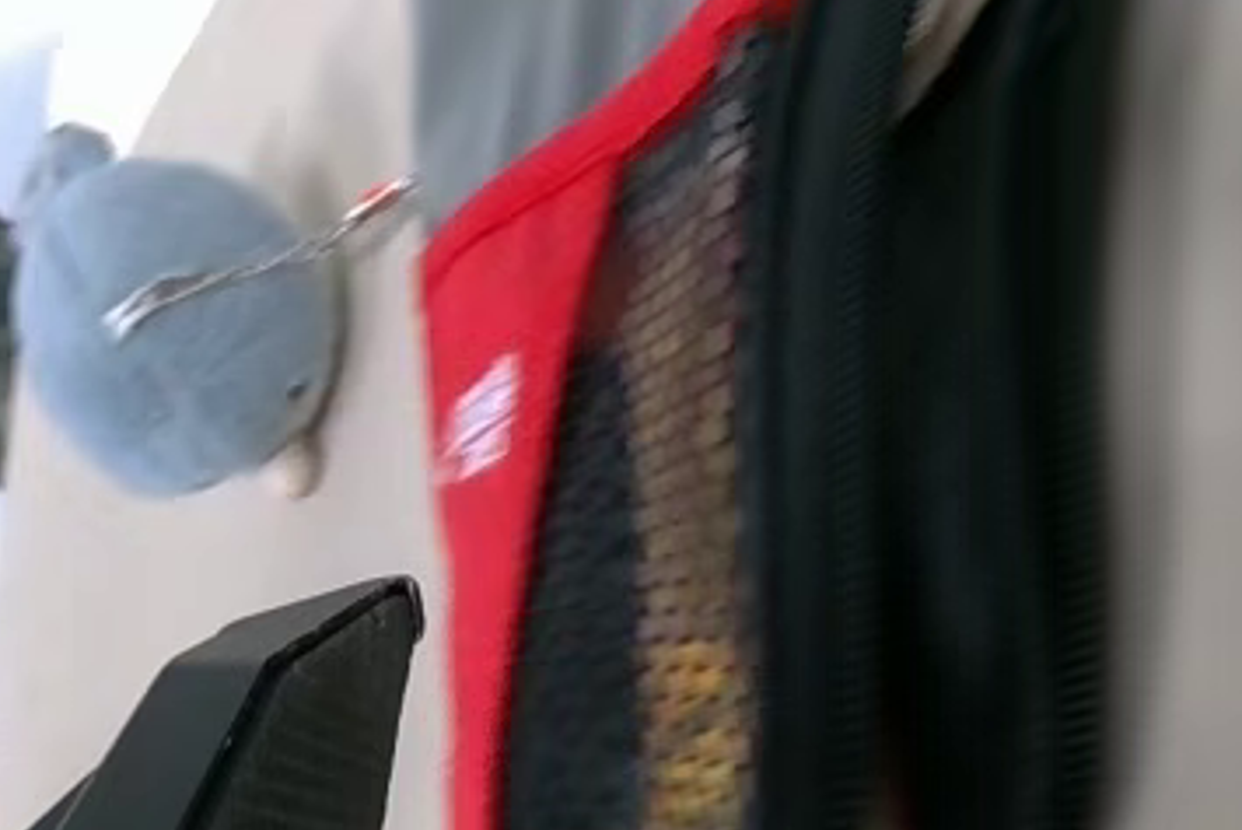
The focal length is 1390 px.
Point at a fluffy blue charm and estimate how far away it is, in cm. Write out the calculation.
Position in the image: (194, 393)
Opposite edges: (16, 282), (331, 378)
Size in the image = √((331 - 16)² + (378 - 282)²) = 329 px
Real size ≈ 7.7 cm
Distance from the camera = focal length × real size / size in the image = 1390 × 7.7 / 329 = 32.5 cm
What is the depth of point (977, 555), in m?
0.142
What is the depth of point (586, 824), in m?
0.170
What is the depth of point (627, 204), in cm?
17.5
